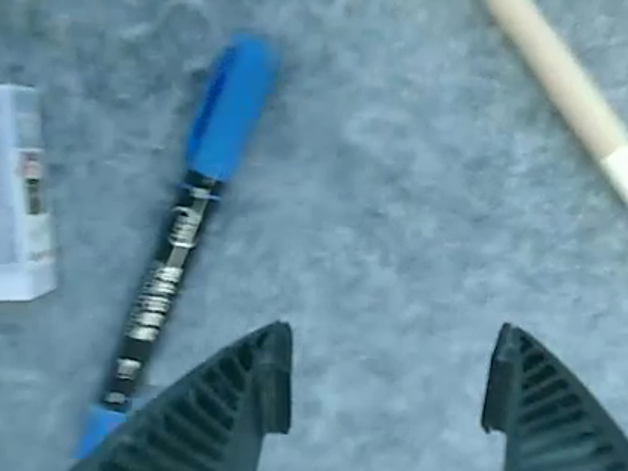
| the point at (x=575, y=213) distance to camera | 19.2cm. |
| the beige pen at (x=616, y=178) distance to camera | 18.3cm. |
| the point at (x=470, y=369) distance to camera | 19.9cm. |
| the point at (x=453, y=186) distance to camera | 19.5cm. |
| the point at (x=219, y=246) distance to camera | 20.3cm. |
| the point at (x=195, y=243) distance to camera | 19.9cm. |
